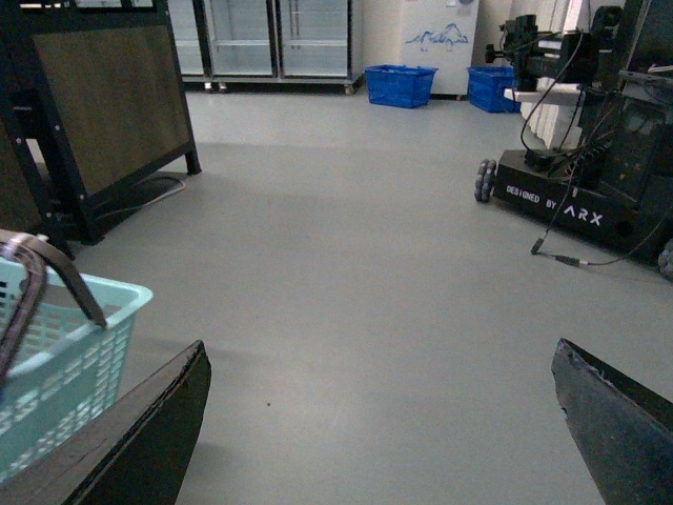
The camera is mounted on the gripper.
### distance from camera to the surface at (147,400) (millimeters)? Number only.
78

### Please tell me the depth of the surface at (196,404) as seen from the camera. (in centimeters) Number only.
9.2

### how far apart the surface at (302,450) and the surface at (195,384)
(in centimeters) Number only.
65.9

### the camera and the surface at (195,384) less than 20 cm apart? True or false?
true

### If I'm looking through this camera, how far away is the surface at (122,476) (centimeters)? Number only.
7.0

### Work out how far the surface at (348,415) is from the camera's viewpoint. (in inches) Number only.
29.3

